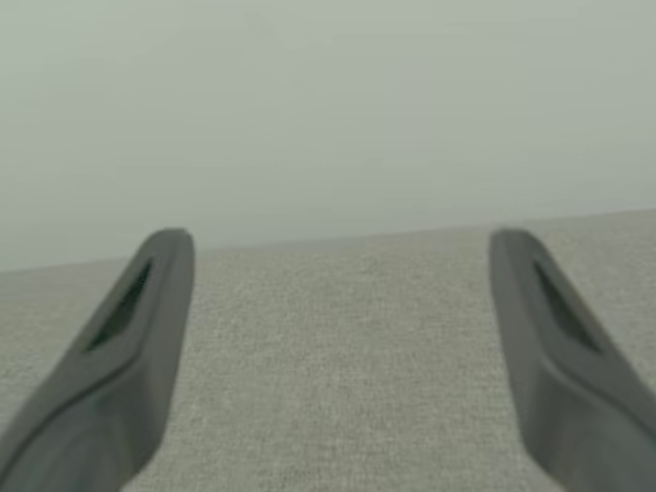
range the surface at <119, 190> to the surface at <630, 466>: 66 centimetres.
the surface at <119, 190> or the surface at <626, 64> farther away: The surface at <119, 190>.
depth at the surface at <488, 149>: 63 centimetres.
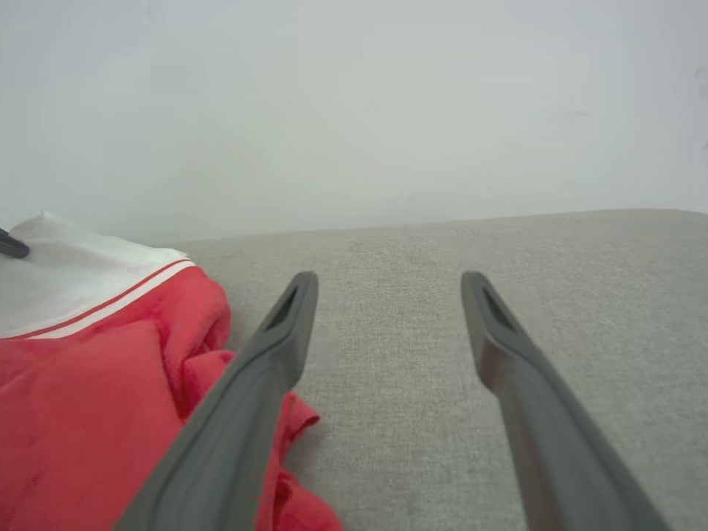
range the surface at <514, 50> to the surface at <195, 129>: 45 centimetres.
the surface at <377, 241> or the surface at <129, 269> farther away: The surface at <377, 241>.
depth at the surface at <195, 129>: 53 centimetres.
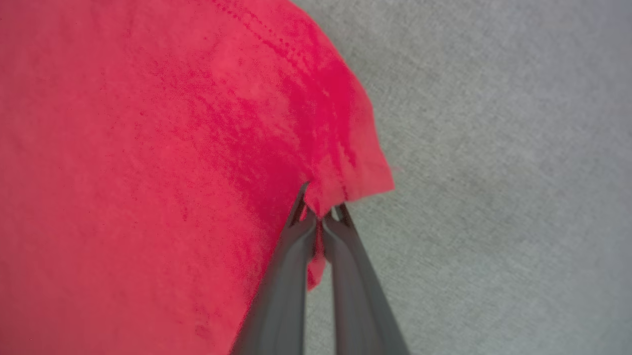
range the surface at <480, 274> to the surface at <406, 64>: 13 centimetres.
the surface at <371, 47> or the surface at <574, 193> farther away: The surface at <574, 193>.
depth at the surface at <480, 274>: 14 centimetres.
